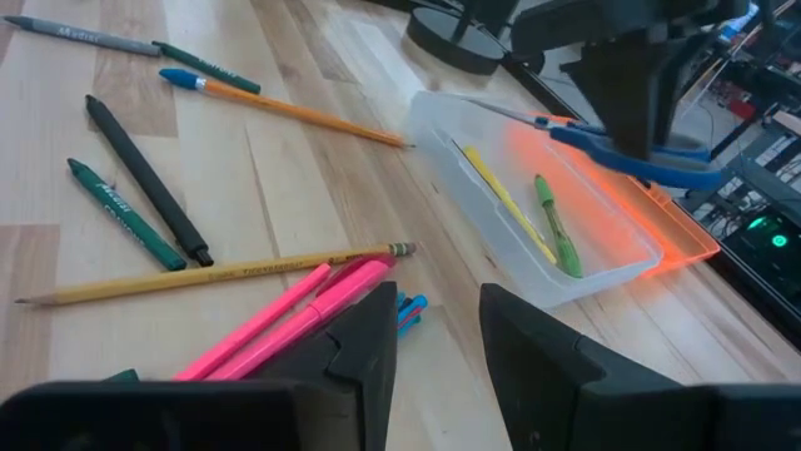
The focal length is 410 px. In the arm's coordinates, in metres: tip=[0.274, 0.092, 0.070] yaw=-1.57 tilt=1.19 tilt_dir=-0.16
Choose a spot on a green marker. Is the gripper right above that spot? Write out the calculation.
Green marker: pixel (102, 192)
Where the gripper would land: (337, 425)
Gap right in the picture ≈ -0.133 m
Gap up in the picture ≈ 0.089 m
Picture right, in the arm's axes = (cos(yaw), sin(yaw)) = (cos(-1.57), sin(-1.57)) = (0.001, -1.000)
Picture up, in the arm's axes = (-sin(yaw), cos(yaw)) = (1.000, 0.001)
Move = gap right × picture right + gap up × picture up = -0.133 × (0.001, -1.000) + 0.089 × (1.000, 0.001) = (0.089, 0.133) m
New position = tip + move = (0.274, 0.092) + (0.089, 0.133) = (0.363, 0.225) m
Distance to move = √(0.089² + 0.133²) = 0.160 m
Lined up (within 0.02 m)? 0.160 ≥ 0.02, so no
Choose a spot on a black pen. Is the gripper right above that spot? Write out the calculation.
Black pen: pixel (193, 244)
Where the gripper would land: (337, 425)
Gap right in the picture ≈ -0.083 m
Gap up in the picture ≈ 0.070 m
Picture right, in the arm's axes = (cos(yaw), sin(yaw)) = (cos(-1.57), sin(-1.57)) = (0.001, -1.000)
Picture up, in the arm's axes = (-sin(yaw), cos(yaw)) = (1.000, 0.001)
Move = gap right × picture right + gap up × picture up = -0.083 × (0.001, -1.000) + 0.070 × (1.000, 0.001) = (0.070, 0.083) m
New position = tip + move = (0.274, 0.092) + (0.070, 0.083) = (0.344, 0.175) m
Distance to move = √(0.070² + 0.083²) = 0.109 m
Lined up (within 0.02 m)? 0.109 ≥ 0.02, so no
